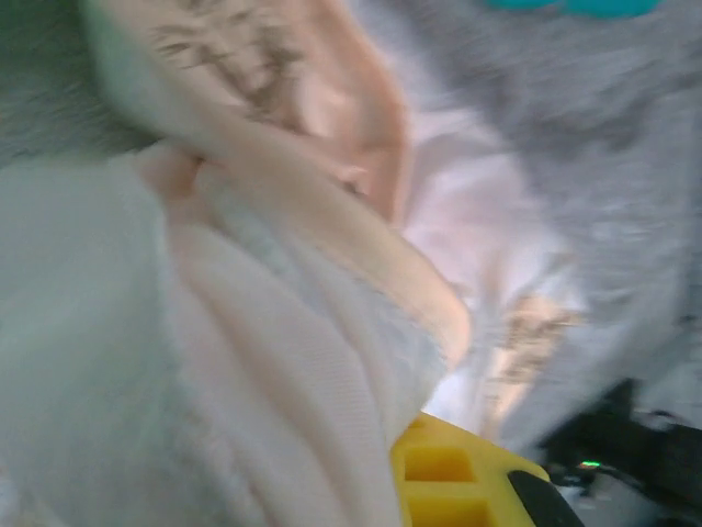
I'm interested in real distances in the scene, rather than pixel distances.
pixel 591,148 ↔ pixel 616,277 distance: 16.9 cm
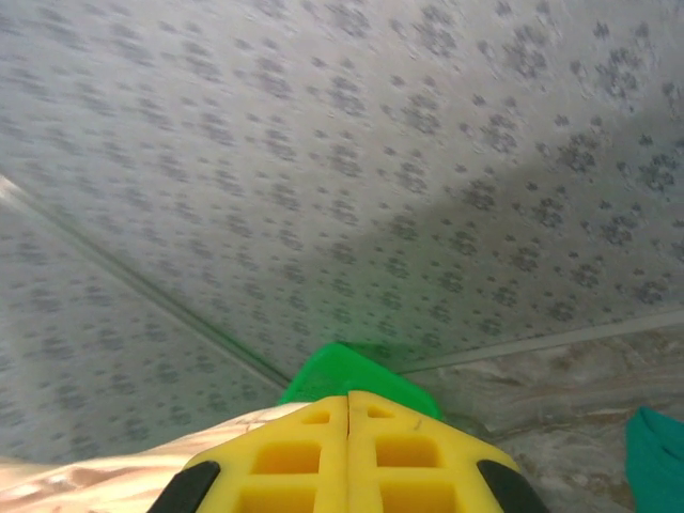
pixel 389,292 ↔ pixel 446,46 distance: 40.0 cm
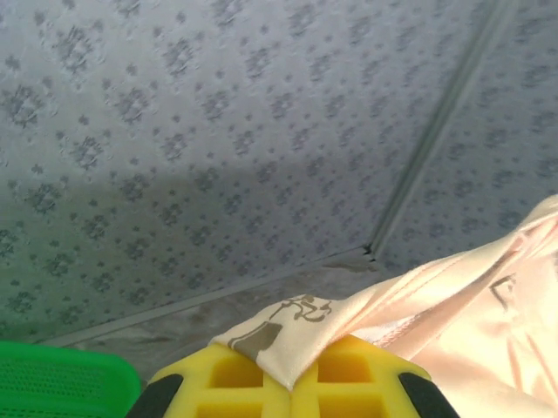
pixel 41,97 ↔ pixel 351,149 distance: 54.1 cm
